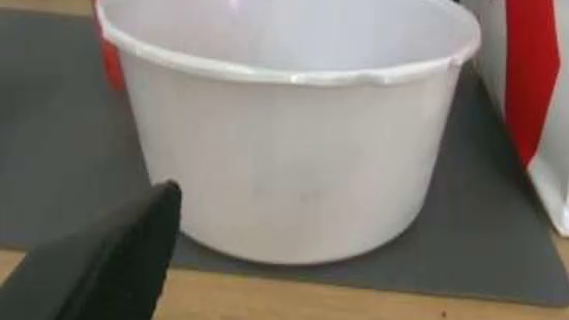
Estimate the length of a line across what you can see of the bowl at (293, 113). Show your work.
True size ~ 16.7 cm
Edge pixels: (133, 113), (447, 113)
Apparent size = 447 - 133 = 314 px
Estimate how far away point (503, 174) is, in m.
0.380
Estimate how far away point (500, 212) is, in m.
0.338
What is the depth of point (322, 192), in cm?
24.7
